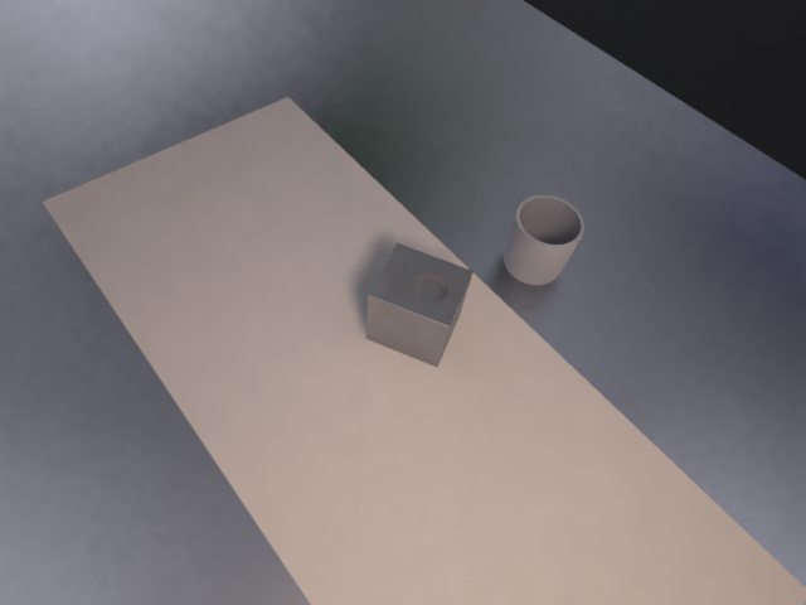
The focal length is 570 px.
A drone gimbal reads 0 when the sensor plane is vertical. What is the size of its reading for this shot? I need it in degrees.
57

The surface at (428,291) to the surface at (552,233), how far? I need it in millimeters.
170

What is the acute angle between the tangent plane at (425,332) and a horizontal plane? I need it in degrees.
90

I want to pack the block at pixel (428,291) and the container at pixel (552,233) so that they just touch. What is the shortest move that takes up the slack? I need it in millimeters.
69

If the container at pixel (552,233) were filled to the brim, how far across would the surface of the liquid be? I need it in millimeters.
55

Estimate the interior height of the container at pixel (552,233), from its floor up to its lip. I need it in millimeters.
59

